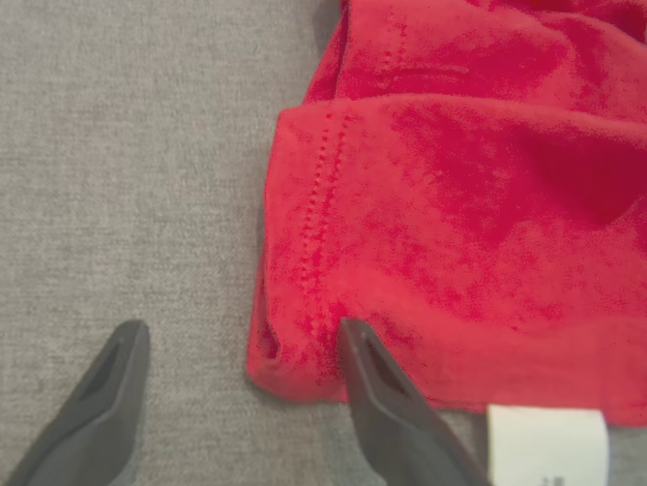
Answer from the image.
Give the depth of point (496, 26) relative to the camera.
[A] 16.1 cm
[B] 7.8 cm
A
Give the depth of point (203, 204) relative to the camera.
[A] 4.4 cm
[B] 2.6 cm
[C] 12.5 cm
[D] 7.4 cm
C
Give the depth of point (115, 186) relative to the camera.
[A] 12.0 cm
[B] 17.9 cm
A
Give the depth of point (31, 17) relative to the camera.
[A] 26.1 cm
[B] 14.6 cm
B
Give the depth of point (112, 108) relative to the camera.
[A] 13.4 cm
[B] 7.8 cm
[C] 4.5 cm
A
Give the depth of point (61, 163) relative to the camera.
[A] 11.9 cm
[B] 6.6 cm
A
